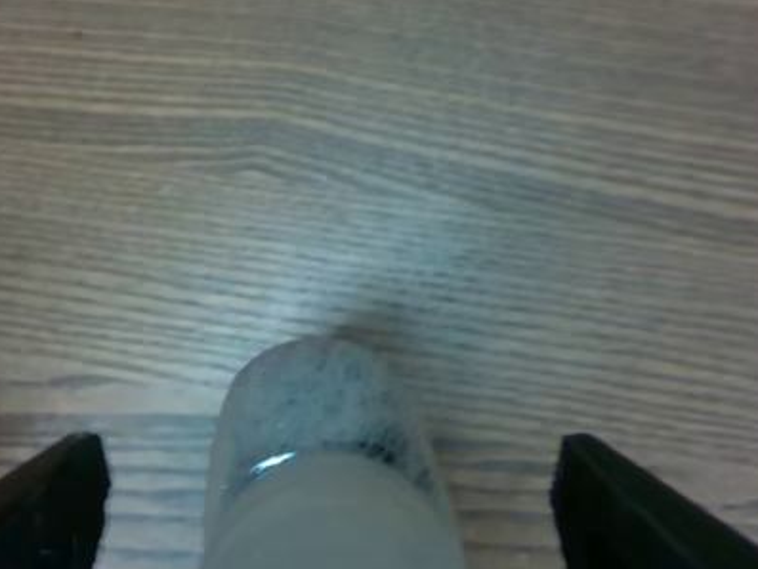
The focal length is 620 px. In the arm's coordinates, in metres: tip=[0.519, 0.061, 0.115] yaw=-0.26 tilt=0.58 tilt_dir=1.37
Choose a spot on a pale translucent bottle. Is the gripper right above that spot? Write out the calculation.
Pale translucent bottle: at (319, 417)
Going straight down, the gripper lands at: (325, 443)
Gap right in the image ≈ -0.001 m
Gap up in the image ≈ 0.004 m
Image right, in the arm's axes = (cos(yaw), sin(yaw)) = (cos(-0.26), sin(-0.26)) = (0.966, -0.257)
Image up, in the arm's axes = (-sin(yaw), cos(yaw)) = (0.257, 0.966)
Move = gap right × image right + gap up × image up = -0.001 × (0.966, -0.257) + 0.004 × (0.257, 0.966) = (0.000, 0.004) m
Target = tip + move = (0.519, 0.061) + (0.000, 0.004) = (0.519, 0.065) m
Distance to move = √(0.000² + 0.004²) = 0.004 m
Lined up (within 0.02 m)? 0.004 < 0.02, so yes
